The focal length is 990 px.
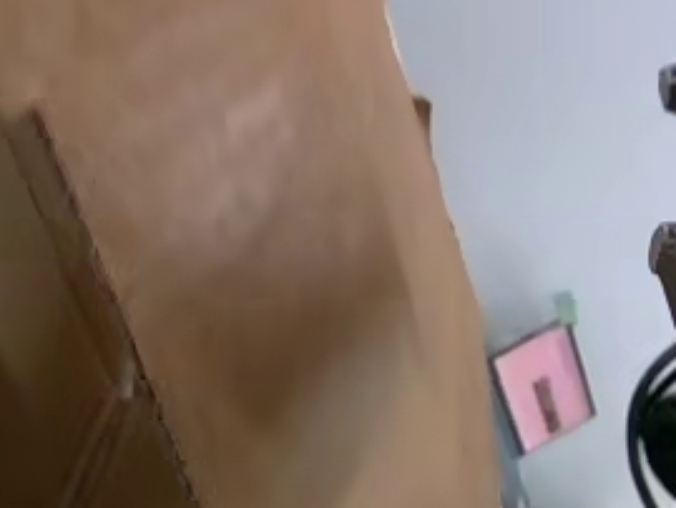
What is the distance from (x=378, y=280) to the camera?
0.346ft

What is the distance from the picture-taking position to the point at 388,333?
107 mm

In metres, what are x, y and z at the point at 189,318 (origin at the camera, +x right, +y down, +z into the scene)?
(-0.013, 0.006, 0.087)

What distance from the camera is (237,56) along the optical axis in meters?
0.090

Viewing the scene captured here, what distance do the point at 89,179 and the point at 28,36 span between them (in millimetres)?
13

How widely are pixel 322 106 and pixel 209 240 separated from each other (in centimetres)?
1.9

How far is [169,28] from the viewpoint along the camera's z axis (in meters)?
0.084

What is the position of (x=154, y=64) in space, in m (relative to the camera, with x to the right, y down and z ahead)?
(-0.016, -0.016, 0.084)

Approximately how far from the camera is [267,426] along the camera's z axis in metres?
0.094

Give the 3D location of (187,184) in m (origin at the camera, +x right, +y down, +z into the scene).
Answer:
(-0.013, -0.006, 0.087)

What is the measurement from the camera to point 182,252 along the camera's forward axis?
0.087 m

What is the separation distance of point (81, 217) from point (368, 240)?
0.034m

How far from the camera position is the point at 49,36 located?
7.7 centimetres

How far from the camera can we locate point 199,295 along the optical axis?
88mm

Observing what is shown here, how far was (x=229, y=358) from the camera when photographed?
0.297ft
